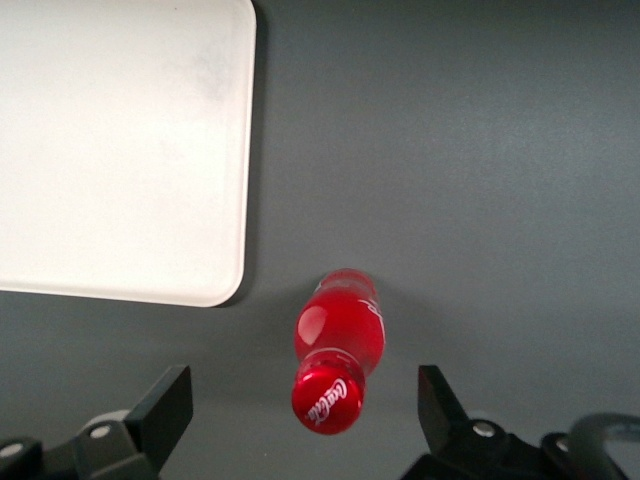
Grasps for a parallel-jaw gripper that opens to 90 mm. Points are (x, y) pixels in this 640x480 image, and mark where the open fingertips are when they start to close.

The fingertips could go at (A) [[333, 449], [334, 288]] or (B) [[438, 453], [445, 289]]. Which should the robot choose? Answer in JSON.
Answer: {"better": "A", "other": "misses"}

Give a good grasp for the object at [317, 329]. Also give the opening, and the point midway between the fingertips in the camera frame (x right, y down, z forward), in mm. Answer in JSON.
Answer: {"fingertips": [[276, 357], [386, 356]], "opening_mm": 49, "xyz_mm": [3, 52, 171]}

